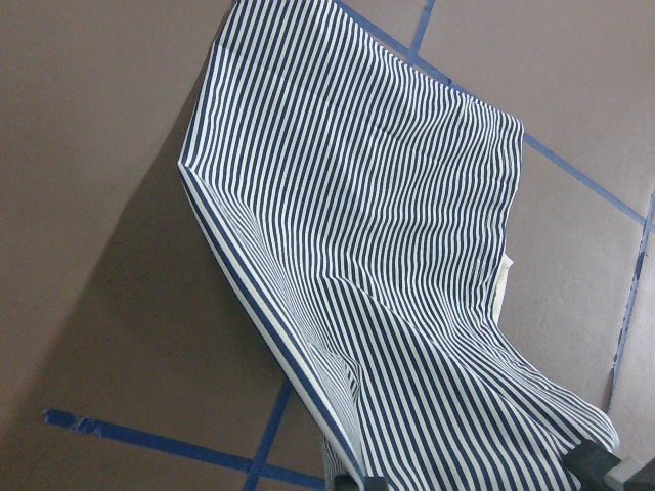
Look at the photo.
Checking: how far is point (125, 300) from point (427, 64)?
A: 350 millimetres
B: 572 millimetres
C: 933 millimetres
A
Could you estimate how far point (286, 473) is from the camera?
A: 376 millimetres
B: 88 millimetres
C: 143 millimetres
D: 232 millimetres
A
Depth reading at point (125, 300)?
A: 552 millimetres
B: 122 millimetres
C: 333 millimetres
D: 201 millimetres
C
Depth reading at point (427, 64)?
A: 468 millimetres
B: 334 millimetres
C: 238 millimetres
A
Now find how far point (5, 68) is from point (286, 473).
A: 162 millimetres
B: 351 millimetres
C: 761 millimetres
B
